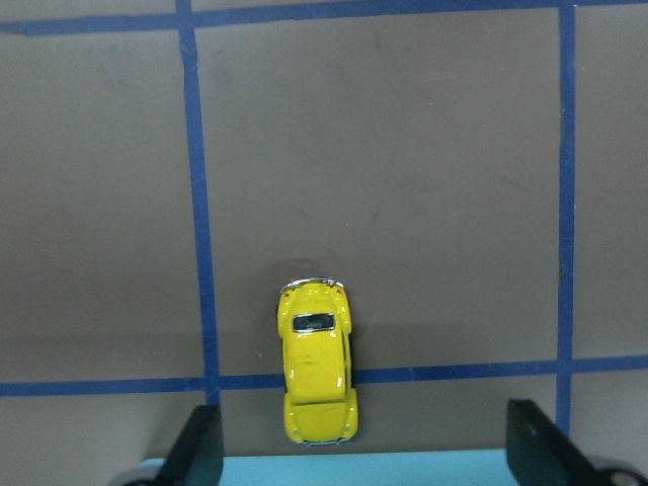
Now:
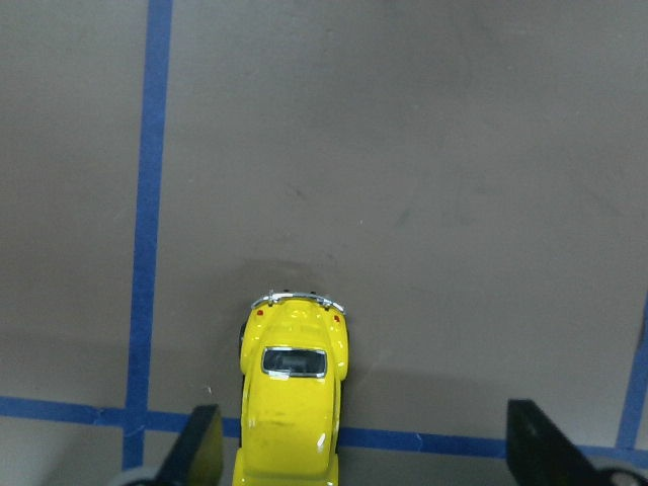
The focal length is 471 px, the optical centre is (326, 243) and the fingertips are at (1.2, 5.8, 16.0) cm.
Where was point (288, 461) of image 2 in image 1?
[317, 388]
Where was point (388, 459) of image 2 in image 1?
[392, 389]
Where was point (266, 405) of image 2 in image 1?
[298, 352]
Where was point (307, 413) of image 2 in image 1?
[326, 353]
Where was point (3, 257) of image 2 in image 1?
[110, 285]
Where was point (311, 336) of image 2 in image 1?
[322, 305]
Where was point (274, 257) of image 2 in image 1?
[291, 257]
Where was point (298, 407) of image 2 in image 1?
[319, 350]
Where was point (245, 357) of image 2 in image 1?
[281, 327]
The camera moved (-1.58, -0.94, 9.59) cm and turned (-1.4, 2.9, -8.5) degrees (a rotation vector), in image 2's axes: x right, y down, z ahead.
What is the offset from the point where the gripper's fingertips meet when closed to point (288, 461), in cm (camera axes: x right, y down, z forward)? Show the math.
Same point in image 1: (317, 388)
Lens distortion: small
Without the rotation = (317, 388) rotated by (1.4, -2.9, 8.5) degrees = (273, 371)
Shift in y = 371 - 461 = -90 px
Pixels from centre = 371 - 243 = 128 px
Depth = (focal length * move down - pixels from centre * move ahead) / shift = (471 * (-0.94) - 128 * 9.59) / (-90) = (-442.74 - 1227.52) / (-90) = -1670.26 / (-90) = 18.6 cm
Right of the camera = (x - centre x) * depth / focal length = (288 - 326) * 18.6 / 471 = -1.5 cm
Down from the camera = (y - centre y) * depth / focal length = (461 - 243) * 18.6 / 471 = 8.6 cm
Offset = (right, down, depth) - fingertips = (-1.5, 8.6, 18.6) - (1.2, 5.8, 16.0) = (-2.7, 2.8, 2.6) cm
Between the fingers? no
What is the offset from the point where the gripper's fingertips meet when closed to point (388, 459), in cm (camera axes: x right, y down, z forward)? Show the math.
Same point in image 1: (392, 389)
Lens distortion: small
Without the rotation = (392, 389) rotated by (1.4, -2.9, 8.5) degrees = (346, 382)
Shift in y = 382 - 459 = -77 px
Pixels from centre = 382 - 243 = 139 px
Depth = (focal length * move down - pixels from centre * move ahead) / shift = (471 * (-0.94) - 139 * 9.59) / (-77) = (-442.74 - 1333.01) / (-77) = -1775.75 / (-77) = 23.1 cm
Right of the camera = (x - centre x) * depth / focal length = (388 - 326) * 23.1 / 471 = 3.0 cm
Down from the camera = (y - centre y) * depth / focal length = (459 - 243) * 23.1 / 471 = 10.6 cm
Offset = (right, down, depth) - fingertips = (3.0, 10.6, 23.1) - (1.2, 5.8, 16.0) = (1.8, 4.8, 7.1) cm
Between the fingers? no
